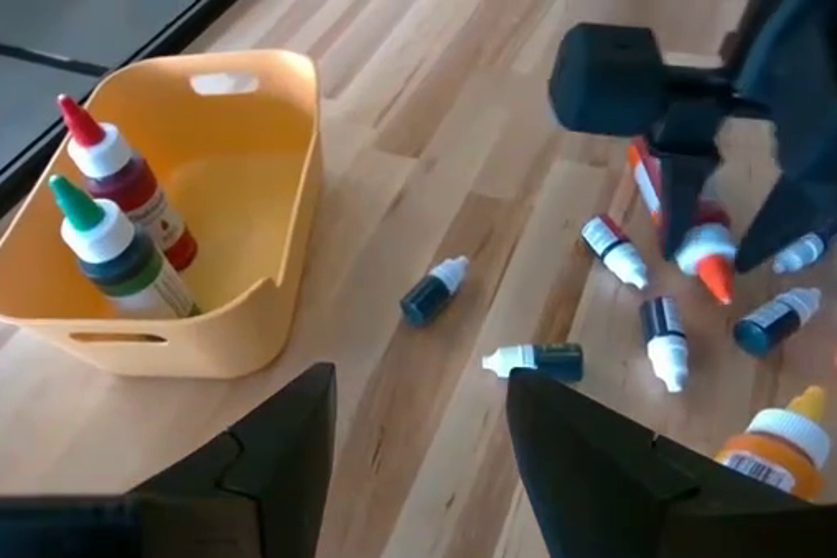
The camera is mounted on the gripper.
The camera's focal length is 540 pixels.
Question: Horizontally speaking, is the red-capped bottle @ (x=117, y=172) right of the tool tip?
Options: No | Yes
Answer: No

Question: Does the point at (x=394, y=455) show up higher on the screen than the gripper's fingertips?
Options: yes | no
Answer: no

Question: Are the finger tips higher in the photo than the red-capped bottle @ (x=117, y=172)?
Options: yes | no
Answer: no

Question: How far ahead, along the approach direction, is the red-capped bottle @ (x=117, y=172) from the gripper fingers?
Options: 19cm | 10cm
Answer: 19cm

